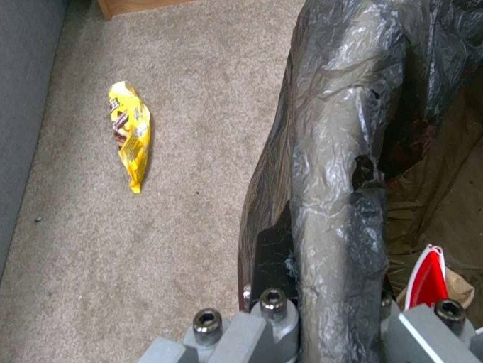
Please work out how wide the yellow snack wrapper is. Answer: about 6.8 cm
